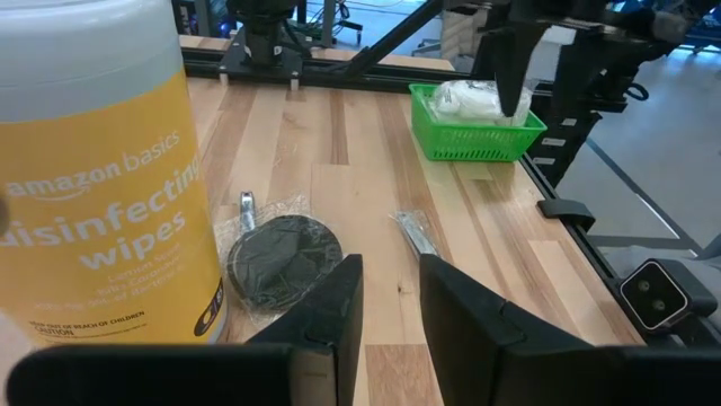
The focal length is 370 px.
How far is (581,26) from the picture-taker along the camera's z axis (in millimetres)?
283

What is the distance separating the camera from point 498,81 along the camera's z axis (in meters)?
0.306

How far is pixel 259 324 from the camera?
0.268 m

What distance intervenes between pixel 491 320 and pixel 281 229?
0.854 ft

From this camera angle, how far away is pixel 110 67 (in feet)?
0.383

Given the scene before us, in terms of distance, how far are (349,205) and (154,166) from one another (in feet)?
0.803

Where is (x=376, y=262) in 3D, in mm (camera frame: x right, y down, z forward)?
(12, 50, 326)

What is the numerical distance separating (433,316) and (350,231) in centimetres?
26.2

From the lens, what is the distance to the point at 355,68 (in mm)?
586

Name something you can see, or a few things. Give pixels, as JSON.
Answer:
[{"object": "clear packet", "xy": [282, 259]}]

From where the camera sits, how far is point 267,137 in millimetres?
462

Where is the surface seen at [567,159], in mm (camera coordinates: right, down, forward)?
(393, -90, 697)

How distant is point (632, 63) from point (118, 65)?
739 mm

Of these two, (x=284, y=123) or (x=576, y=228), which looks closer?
(x=576, y=228)

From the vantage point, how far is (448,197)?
40.9 cm

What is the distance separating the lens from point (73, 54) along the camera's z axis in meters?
0.108

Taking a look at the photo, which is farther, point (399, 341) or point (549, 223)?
point (549, 223)

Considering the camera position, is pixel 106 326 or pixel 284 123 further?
pixel 284 123
